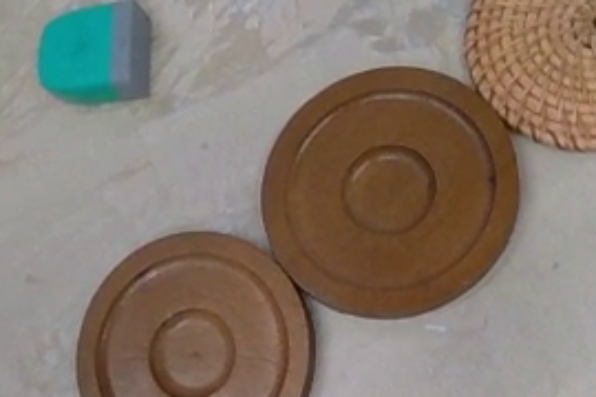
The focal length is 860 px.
**Question:** Grasp planning: width of the small teal block? Measure in m.
**Answer:** 0.054

**Question:** Is the coaster at pixel x=394, y=173's width under 0.05m?
**Answer:** No

**Question:** Depth estimate for the coaster at pixel x=394, y=173, please. Measure in m.
**Answer:** 0.368

